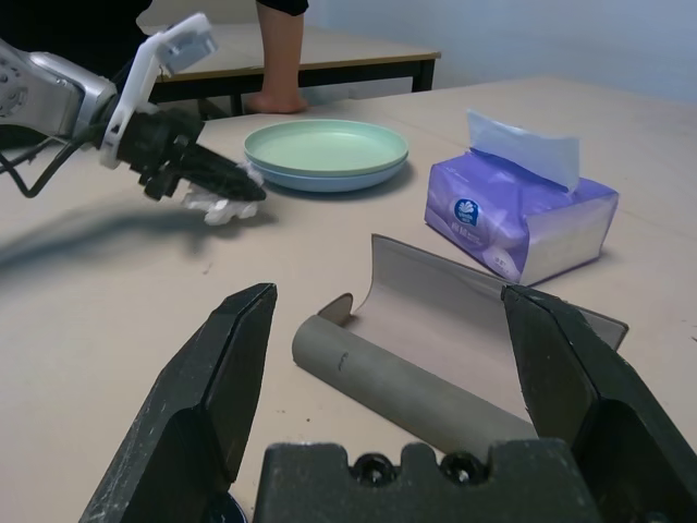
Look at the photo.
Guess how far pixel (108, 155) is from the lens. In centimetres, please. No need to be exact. I'd say 31 centimetres.
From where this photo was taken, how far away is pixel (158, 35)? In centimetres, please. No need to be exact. Roughly 29 centimetres.
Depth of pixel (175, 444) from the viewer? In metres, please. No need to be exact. The depth is 0.07 metres.
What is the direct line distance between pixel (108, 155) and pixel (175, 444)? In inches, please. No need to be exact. I get 12 inches.
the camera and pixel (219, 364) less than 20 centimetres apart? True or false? true
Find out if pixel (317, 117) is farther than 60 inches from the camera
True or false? false
